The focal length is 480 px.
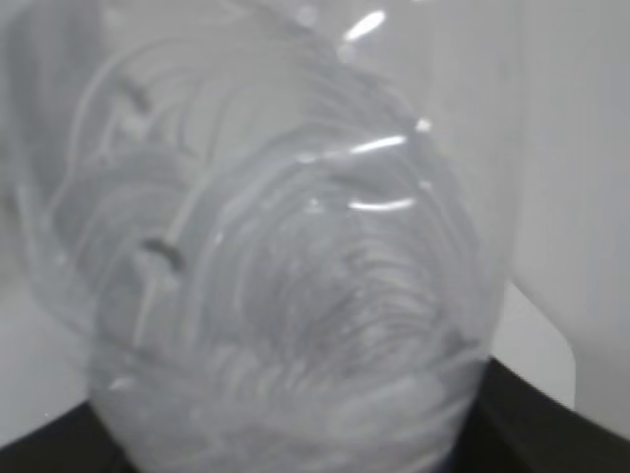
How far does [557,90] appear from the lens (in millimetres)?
399

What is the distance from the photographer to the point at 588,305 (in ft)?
1.632

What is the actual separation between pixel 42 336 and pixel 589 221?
446 millimetres

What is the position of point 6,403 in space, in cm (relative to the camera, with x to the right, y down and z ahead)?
(-14.0, 8.3, 21.8)

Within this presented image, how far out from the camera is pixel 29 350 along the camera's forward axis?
9.25 inches

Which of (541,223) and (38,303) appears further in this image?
(541,223)

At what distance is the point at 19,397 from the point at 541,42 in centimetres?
41.6

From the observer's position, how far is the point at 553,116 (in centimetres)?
41.3

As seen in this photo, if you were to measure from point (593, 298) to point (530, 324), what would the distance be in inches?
2.59

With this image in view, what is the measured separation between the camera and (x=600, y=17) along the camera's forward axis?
365 millimetres

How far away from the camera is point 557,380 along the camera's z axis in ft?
1.538

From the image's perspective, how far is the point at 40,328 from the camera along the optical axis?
24.4cm

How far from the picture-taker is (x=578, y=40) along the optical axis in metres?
0.375

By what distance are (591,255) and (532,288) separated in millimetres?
70

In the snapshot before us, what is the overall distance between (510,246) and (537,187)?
0.063 m

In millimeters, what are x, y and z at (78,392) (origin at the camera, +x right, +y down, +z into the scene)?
(-117, 85, 238)

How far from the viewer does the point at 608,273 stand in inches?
18.52

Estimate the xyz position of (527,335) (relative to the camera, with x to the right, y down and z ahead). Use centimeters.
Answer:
(21.4, 11.8, 49.5)

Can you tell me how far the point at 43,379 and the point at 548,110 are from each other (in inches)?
16.07

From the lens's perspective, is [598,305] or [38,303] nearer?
[38,303]
